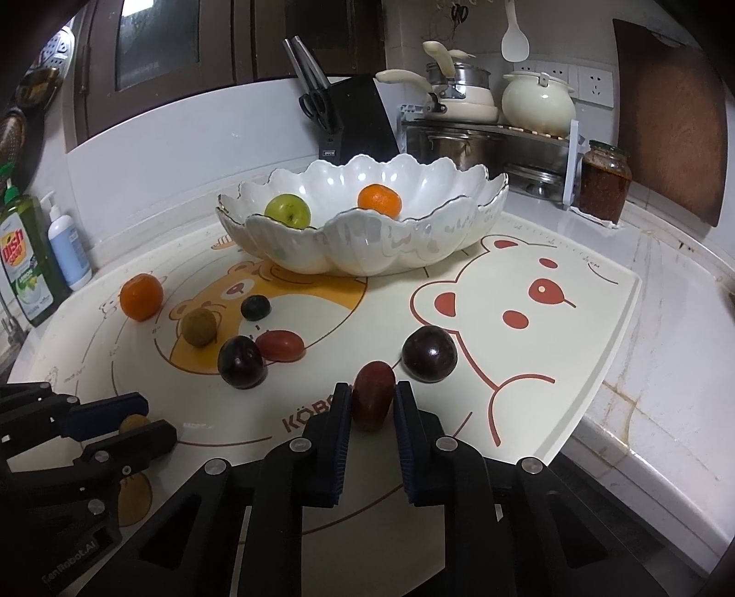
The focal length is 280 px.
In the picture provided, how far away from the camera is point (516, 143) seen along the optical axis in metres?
0.511

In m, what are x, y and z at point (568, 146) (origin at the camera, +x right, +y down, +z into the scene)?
(0.327, -0.280, 0.320)

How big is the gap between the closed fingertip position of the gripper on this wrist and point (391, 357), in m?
0.033

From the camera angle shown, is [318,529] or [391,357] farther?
[391,357]

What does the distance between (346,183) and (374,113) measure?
0.728ft

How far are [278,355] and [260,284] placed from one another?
104 mm

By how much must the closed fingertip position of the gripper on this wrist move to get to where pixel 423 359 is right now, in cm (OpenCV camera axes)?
(2.4, -1.6, 0.4)

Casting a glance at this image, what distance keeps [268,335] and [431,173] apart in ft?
0.985

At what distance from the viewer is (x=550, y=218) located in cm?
35.8

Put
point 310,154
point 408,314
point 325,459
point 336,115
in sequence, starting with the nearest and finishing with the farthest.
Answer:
point 325,459, point 408,314, point 336,115, point 310,154

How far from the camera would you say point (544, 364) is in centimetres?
14.3

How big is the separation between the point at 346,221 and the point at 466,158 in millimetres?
494

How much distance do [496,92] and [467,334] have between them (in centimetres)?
67.8

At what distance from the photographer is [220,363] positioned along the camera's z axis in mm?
137

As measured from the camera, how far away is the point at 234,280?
0.792ft

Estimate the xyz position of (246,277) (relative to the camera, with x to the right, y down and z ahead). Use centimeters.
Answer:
(-11.6, -3.6, 24.3)

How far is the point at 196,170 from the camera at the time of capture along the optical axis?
40.7cm

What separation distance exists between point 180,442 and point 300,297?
13.4cm

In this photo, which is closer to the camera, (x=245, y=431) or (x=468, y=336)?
(x=245, y=431)

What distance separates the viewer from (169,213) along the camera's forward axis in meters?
0.403

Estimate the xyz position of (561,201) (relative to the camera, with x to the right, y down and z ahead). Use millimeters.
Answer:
(390, -236, 452)

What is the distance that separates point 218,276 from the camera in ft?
0.821

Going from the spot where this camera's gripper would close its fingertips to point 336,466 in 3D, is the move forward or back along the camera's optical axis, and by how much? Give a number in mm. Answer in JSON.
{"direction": "back", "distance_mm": 55}

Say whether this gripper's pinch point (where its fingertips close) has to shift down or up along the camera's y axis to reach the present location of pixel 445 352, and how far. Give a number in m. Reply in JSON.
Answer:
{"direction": "up", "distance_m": 0.019}

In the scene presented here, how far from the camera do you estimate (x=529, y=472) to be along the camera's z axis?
0.062 m

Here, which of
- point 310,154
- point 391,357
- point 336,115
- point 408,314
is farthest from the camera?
point 310,154
